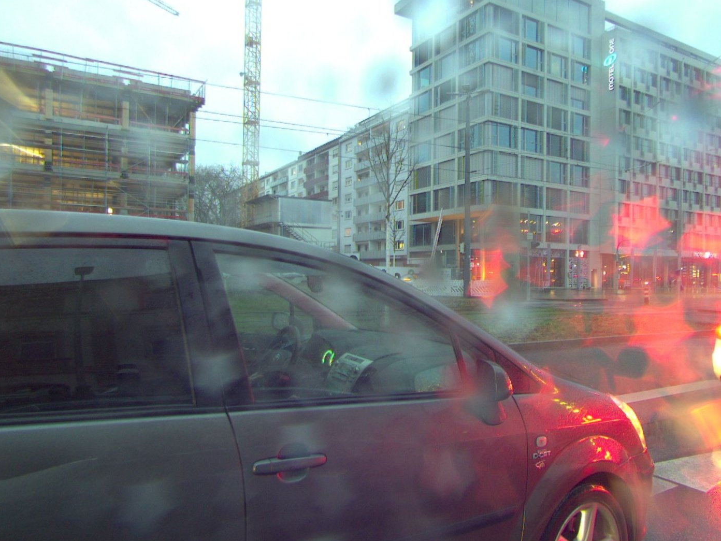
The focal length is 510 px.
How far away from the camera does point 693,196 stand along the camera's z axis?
73927 mm

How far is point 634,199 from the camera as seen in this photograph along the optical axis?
6589 centimetres

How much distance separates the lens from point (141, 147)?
134ft

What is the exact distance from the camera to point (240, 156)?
217ft

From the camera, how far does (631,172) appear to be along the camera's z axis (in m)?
65.6

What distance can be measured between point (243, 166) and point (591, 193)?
44587 millimetres

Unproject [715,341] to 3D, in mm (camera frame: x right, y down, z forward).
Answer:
(3955, 762, 5786)

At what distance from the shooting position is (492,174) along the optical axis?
55838 millimetres

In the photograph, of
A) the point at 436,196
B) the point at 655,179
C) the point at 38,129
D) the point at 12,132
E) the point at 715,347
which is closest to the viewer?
the point at 715,347

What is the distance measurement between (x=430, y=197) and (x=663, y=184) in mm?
33002

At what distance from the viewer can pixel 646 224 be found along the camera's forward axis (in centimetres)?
6785

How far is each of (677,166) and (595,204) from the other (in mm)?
16323

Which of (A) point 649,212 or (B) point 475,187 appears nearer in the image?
(B) point 475,187

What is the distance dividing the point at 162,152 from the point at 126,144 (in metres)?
3.43

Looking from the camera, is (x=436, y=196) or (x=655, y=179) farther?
(x=655, y=179)

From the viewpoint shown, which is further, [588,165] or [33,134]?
[588,165]

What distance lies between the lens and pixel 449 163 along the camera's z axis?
198 feet

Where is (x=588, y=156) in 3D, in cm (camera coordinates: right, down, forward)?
(2848, -1369, 6432)

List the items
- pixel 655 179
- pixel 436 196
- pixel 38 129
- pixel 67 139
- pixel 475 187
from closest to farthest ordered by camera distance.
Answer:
pixel 38 129 → pixel 67 139 → pixel 475 187 → pixel 436 196 → pixel 655 179

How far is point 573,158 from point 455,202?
1632 centimetres

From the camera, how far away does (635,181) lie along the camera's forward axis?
66514 millimetres

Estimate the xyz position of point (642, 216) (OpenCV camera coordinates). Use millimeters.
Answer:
(36767, -6780, 67394)

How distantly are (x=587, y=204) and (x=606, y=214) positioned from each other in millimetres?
2574
